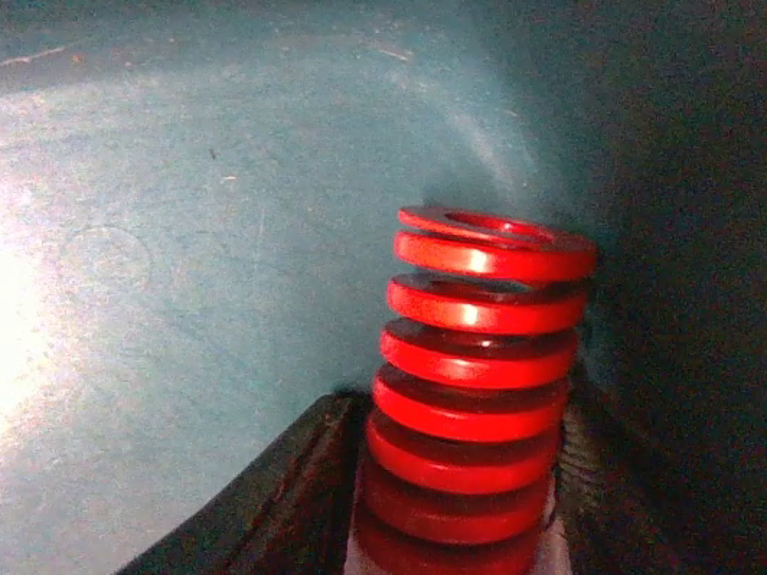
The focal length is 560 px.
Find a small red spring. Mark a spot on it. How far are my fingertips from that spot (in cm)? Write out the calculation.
Where the fingertips would meet: at (457, 419), depth ≈ 9.6 cm
Small red spring: at (472, 386), depth ≈ 7.1 cm
Forward = object depth − fingertip depth = 7.1 − 9.6 = -2.5 cm
Right of the fingertips ≈ 0.2 cm
Down from the fingertips ≈ -1.2 cm
Total distance = √(forward² + right² + down²) = √((-2.5)² + 0.2² + (-1.2)²) = 2.8 cm
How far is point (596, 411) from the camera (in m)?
0.080
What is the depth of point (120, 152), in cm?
8.4
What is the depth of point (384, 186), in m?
0.095
